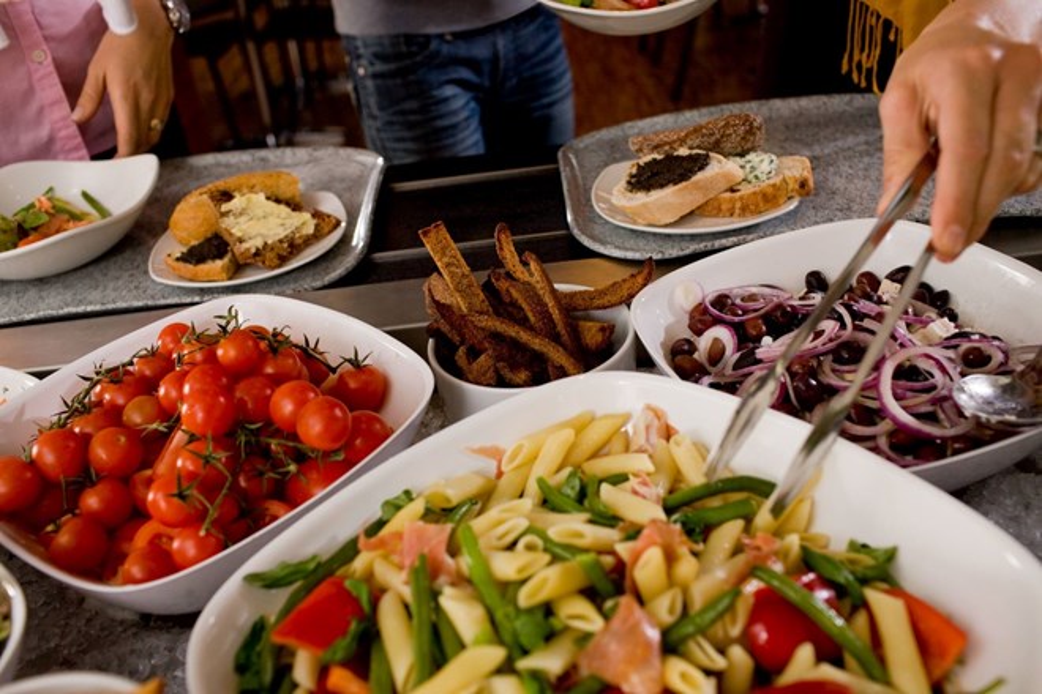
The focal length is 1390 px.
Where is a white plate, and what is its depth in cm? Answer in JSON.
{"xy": [681, 223], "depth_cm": 114.5}
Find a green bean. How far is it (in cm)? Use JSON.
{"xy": [824, 620], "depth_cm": 73.2}
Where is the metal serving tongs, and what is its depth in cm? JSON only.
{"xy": [804, 333], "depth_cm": 76.7}
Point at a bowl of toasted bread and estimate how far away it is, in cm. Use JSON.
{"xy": [518, 325], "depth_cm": 93.6}
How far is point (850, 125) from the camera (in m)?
1.295
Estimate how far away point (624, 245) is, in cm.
113.3
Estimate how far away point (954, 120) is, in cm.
79.7
